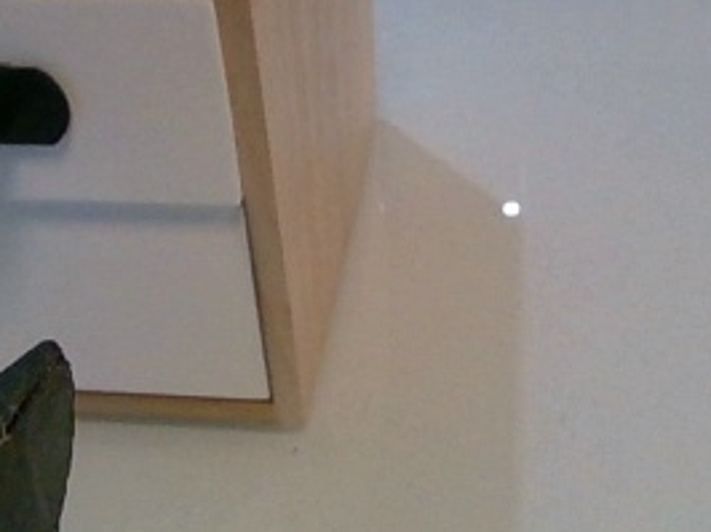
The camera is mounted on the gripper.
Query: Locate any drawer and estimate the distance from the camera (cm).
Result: [145, 68], 34 centimeters
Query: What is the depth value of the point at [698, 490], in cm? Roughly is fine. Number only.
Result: 43
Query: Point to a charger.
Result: Charger not found.
